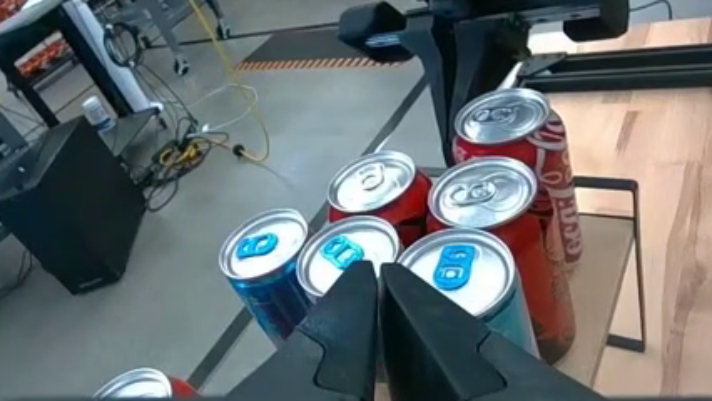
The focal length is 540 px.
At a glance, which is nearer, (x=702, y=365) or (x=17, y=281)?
(x=702, y=365)

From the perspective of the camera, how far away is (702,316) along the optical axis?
47.1 cm

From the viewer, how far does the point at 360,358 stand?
0.066m

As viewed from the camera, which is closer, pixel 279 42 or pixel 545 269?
pixel 545 269

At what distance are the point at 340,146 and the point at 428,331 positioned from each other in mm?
2483

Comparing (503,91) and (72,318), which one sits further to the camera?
(72,318)

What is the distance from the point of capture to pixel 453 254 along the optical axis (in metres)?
0.235

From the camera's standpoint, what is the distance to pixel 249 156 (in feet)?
9.089

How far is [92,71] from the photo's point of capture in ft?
10.466

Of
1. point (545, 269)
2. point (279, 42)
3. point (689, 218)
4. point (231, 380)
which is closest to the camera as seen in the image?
point (545, 269)

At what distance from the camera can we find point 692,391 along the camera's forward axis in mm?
430

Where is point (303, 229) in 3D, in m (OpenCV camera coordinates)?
(-0.028, 0.015, 0.284)

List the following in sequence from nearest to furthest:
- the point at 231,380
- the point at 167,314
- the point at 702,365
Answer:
the point at 702,365 → the point at 231,380 → the point at 167,314

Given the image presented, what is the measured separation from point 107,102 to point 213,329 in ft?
7.022

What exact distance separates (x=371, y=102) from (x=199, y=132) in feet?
3.600

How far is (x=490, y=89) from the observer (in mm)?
362

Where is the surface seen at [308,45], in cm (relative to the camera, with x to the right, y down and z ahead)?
(-32.6, -104.8, 363.7)

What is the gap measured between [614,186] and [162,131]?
339.2cm

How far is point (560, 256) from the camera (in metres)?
0.286

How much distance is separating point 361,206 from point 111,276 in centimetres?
230.8

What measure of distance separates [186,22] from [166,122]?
71.90 inches

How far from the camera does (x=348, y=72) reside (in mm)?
3111

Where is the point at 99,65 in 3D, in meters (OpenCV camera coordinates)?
(-1.551, -0.813, 3.165)
